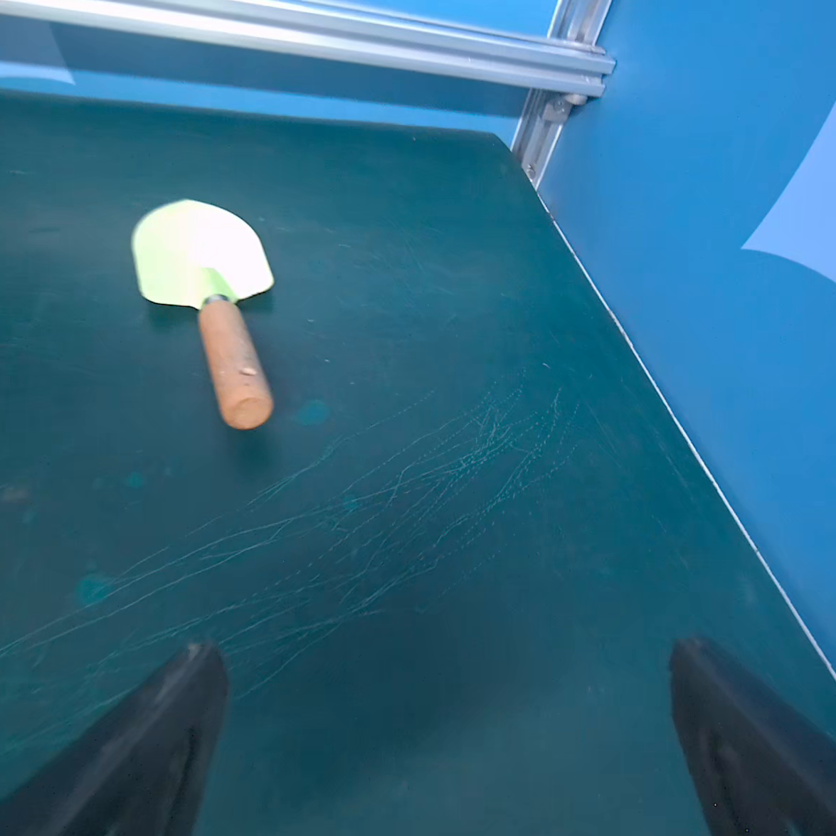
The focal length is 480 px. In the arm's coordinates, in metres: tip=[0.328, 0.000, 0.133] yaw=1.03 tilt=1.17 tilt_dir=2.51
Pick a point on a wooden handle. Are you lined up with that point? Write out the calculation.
Wooden handle: at (235, 365)
Going straight down, the gripper lands at: (365, 765)
Error right in the image ~ -0.089 m
Error up in the image ~ 0.158 m
Image right, in the arm's axes = (cos(yaw), sin(yaw)) = (cos(1.03), sin(1.03)) = (0.515, 0.857)
Image up, in the arm's axes = (-sin(yaw), cos(yaw)) = (-0.857, 0.515)
Move = error right * image right + error up * image up = -0.089 * (0.515, 0.857) + 0.158 * (-0.857, 0.515) = (-0.181, 0.005) m
New position = tip + move = (0.328, 0.000) + (-0.181, 0.005) = (0.147, 0.005) m
Distance to move = sqrt((-0.181)**2 + 0.005**2) = 0.181 m
Lined up (within 0.02 m)? 0.181 >= 0.02, so no
